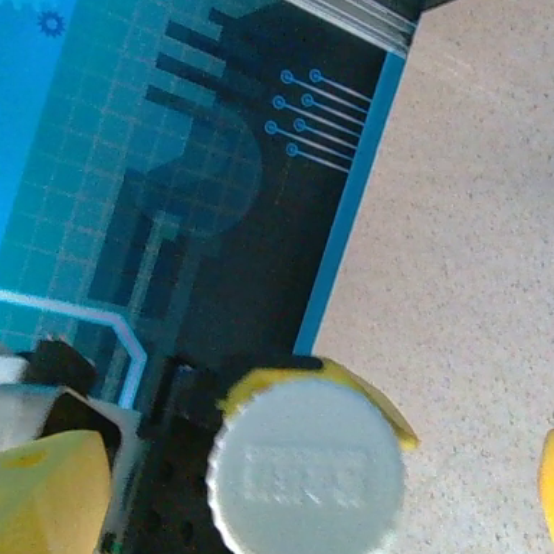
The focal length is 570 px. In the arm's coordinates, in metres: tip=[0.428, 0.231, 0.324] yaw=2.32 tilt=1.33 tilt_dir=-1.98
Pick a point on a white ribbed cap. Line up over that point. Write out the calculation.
White ribbed cap: pixel (307, 472)
Spot straight below the gripper: right of the image
Gap right in the image ≈ -0.026 m
Gap up in the image ≈ 0.005 m
Image right, in the arm's axes = (cos(yaw), sin(yaw)) = (cos(2.32), sin(2.32)) = (-0.681, 0.732)
Image up, in the arm's axes = (-sin(yaw), cos(yaw)) = (-0.732, -0.681)
Move = gap right × image right + gap up × image up = -0.026 × (-0.681, 0.732) + 0.005 × (-0.732, -0.681) = (0.014, -0.022) m
New position = tip + move = (0.428, 0.231) + (0.014, -0.022) = (0.442, 0.209) m
Length of the move = √(0.014² + (-0.022)²) = 0.026 m
Lined up before the move (within 0.02 m)? 0.026 ≥ 0.02, so no
